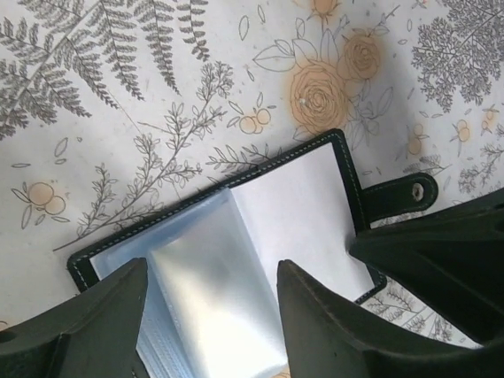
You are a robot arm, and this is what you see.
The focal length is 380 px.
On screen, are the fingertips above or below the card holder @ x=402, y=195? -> Below.
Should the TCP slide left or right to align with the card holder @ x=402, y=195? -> Right.
